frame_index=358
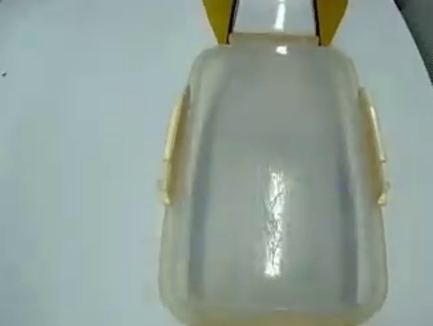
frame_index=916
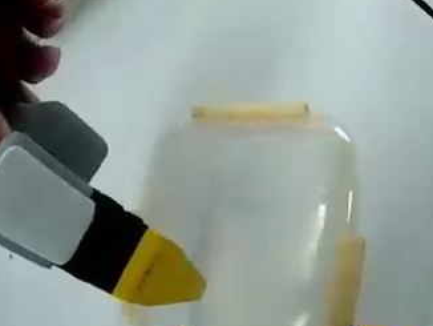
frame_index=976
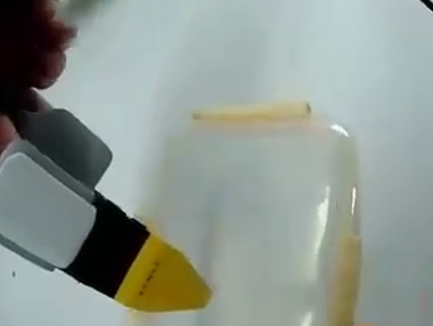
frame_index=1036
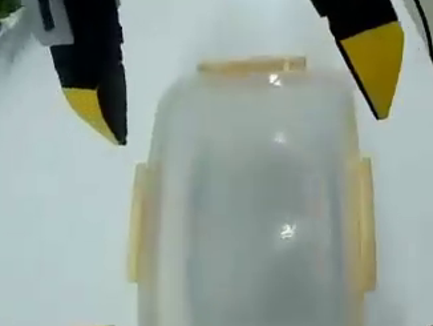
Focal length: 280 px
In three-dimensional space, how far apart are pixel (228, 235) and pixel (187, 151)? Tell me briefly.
Looks like 7.4 cm.

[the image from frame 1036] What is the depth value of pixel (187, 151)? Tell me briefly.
22.6 cm.

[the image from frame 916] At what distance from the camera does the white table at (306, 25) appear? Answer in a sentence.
It's about 22.8 cm away.

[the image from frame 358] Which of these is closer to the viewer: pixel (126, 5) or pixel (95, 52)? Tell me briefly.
Pixel (95, 52), I think.

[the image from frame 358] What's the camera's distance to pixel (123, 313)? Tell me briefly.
Roughly 16.6 cm.

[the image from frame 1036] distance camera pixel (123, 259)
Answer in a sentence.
That's 21.2 cm.

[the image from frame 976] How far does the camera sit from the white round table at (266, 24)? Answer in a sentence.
It's roughly 25.1 cm from the lens.

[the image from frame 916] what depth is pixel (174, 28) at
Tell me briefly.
About 30.6 cm.

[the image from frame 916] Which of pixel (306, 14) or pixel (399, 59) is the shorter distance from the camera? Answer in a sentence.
Pretty sure it's pixel (399, 59).

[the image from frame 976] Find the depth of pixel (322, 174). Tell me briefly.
Approximately 18.6 cm.

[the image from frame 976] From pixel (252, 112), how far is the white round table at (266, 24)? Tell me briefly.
Just about 9.9 cm.

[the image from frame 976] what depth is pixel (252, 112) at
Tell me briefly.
Roughly 22.7 cm from the viewpoint.

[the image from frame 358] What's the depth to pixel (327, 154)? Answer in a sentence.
I'd estimate 14.9 cm.

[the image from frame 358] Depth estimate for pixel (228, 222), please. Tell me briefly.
About 14.0 cm.

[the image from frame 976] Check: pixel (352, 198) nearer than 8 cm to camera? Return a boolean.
false

